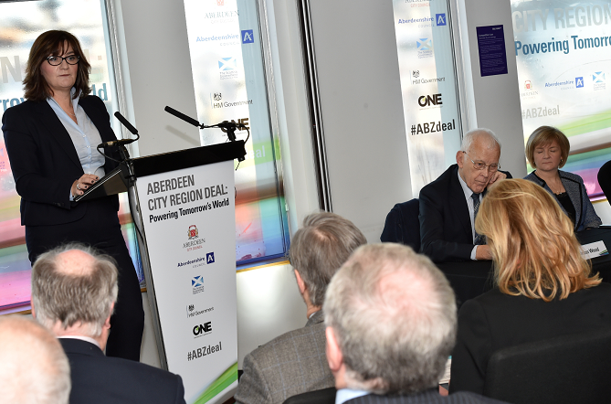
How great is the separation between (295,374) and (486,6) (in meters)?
4.85

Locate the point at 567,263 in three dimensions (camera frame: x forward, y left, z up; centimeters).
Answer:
(180, -79, -19)

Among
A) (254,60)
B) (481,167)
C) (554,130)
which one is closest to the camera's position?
(481,167)

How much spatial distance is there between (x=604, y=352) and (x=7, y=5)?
4.36 meters

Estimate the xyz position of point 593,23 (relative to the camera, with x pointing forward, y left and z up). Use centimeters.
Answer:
(628, -303, 188)

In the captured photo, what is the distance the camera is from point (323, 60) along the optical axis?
4.91m

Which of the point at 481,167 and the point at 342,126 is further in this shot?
the point at 342,126

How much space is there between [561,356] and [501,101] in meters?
4.49

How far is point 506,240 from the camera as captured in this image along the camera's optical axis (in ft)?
6.04

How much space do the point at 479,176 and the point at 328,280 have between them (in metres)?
1.91

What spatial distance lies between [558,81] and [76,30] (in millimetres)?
4679

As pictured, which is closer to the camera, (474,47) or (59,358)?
(59,358)

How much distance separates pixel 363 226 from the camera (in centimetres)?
509

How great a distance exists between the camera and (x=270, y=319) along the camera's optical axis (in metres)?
4.71

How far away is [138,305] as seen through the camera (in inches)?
119

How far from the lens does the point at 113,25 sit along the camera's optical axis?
4.40 metres

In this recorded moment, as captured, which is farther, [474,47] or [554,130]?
[474,47]

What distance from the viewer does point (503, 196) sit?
1.93 meters

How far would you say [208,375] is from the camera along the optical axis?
2993 mm

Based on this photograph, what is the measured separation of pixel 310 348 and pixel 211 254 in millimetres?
1450

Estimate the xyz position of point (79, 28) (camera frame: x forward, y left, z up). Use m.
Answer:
(4.43, 1.68, 1.29)

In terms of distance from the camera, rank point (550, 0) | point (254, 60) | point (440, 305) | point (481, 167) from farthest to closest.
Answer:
point (550, 0) → point (254, 60) → point (481, 167) → point (440, 305)

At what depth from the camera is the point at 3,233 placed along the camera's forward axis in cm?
430
